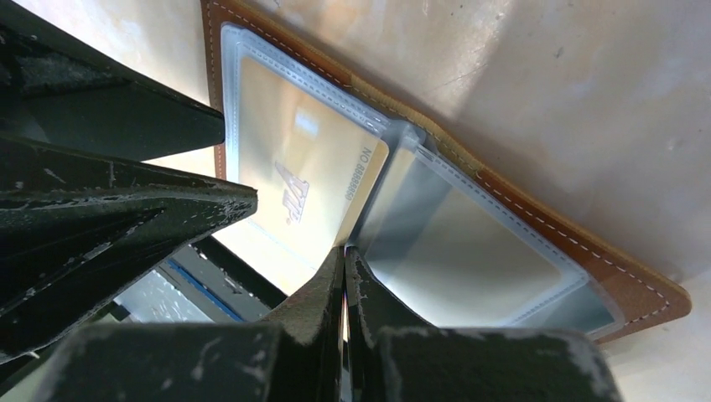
Input: Looking at this photo, what's the depth of the orange-yellow credit card @ (302, 167)?
Output: About 130 millimeters.
Input: Looking at this photo, what's the depth of point (620, 250)?
Output: About 92 millimeters.
Input: Looking at this photo, what's the depth of point (411, 235)?
Output: About 123 millimeters.
Input: Looking at this photo, what's the depth of point (352, 131)?
Output: About 108 millimeters.
Input: Looking at this photo, what's the depth of point (148, 311)?
Output: About 560 millimeters.
